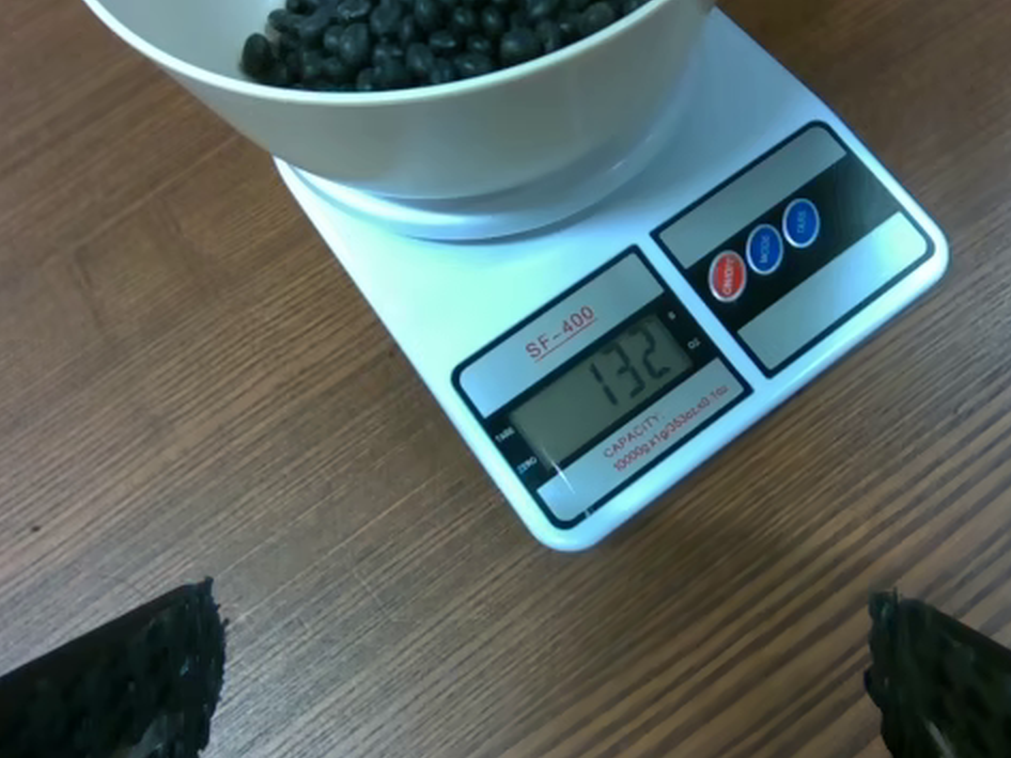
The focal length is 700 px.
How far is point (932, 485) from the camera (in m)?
0.202
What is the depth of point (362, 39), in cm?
19.2
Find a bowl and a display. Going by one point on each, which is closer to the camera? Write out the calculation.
Bowl: pixel (471, 137), depth ≈ 14.6 cm
Display: pixel (638, 361), depth ≈ 19.8 cm
Comparison: 14.6 < 19.8
Closer to the camera: bowl
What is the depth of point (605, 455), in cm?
19.2
